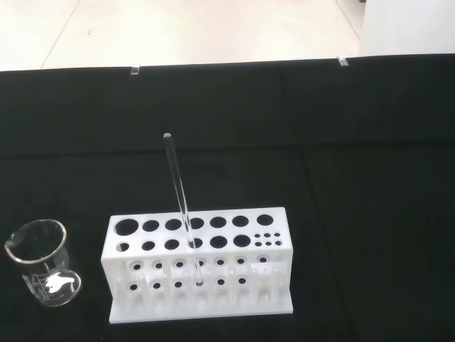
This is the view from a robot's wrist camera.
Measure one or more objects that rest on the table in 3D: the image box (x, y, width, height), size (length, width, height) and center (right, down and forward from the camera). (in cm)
white test tube rack: [101, 207, 192, 116], [22.5, 10.2, 9.0], [-3.5, 11.8, 55.7] cm
clear glass beaker: [4, 219, 77, 87], [7.0, 6.5, 9.7], [-22.7, 11.8, 55.5] cm

